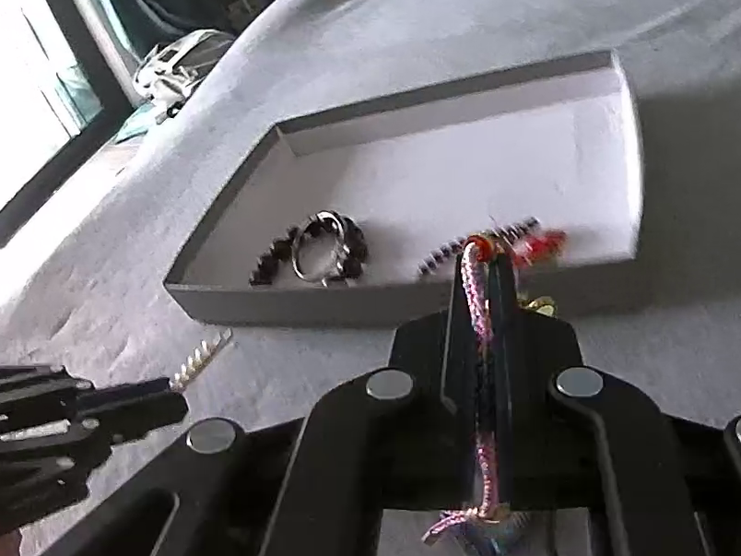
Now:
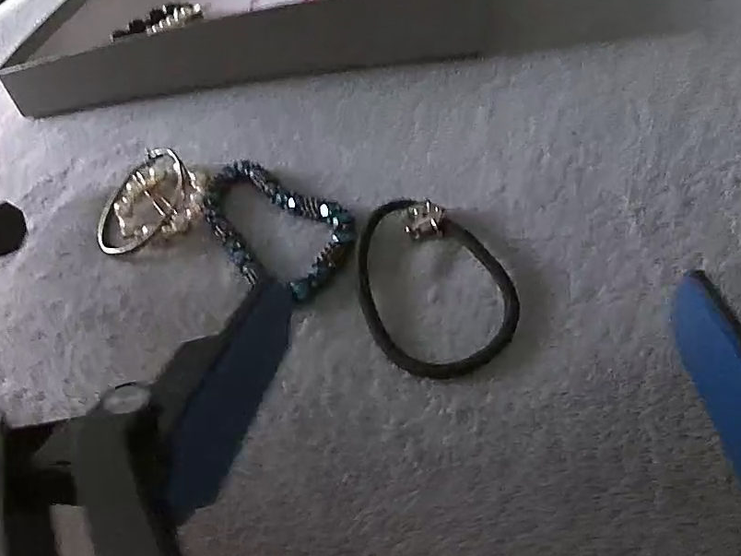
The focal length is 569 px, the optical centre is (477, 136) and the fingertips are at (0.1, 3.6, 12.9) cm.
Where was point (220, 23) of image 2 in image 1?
[396, 287]
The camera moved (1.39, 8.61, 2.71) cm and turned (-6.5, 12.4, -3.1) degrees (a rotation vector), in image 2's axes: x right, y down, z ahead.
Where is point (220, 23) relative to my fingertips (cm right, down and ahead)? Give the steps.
In image 1: (396, 287)
Lens distortion: too large to triangulate
Estimated depth ≈ 22.3 cm
Right of the camera ≈ -11.0 cm
Down from the camera ≈ -4.8 cm
Offset = (right, down, depth) - fingertips = (-11.0, -4.8, 22.3) - (0.1, 3.6, 12.9) = (-11.1, -8.4, 9.4) cm
Between the fingers? no
